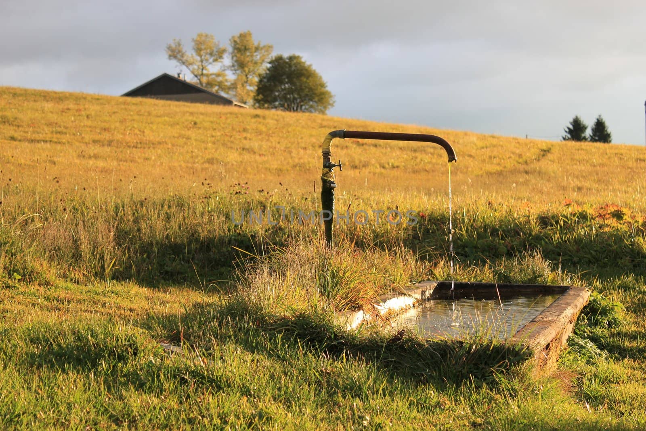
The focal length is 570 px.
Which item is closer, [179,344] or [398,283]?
[179,344]

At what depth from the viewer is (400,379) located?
3.56m

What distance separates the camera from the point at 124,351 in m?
3.63

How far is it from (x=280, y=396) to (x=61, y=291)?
3.61 meters

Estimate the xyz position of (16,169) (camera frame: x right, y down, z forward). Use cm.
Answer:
(-656, -99, 1226)

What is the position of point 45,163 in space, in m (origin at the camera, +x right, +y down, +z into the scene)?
(-6.64, -1.25, 13.70)

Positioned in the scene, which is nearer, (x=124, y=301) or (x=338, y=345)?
(x=338, y=345)

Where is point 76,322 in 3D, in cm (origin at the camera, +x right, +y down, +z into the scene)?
(-180, 78, 417)

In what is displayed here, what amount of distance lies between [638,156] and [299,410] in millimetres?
22558

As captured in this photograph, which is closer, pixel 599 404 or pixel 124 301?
pixel 599 404

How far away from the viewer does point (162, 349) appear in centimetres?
371

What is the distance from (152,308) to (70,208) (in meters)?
3.58

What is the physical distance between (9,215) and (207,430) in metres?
5.97

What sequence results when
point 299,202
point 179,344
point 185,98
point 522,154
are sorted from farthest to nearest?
point 185,98
point 522,154
point 299,202
point 179,344

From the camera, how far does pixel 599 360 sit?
14.7 feet

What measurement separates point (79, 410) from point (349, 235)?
5.28m

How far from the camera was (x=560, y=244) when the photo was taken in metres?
7.88

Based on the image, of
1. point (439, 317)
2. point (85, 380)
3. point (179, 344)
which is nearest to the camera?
point (85, 380)

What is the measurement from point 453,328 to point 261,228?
4.09 m

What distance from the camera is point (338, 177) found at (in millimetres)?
14875

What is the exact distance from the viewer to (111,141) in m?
19.5

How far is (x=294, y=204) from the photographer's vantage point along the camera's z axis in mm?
8945

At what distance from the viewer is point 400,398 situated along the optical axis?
131 inches
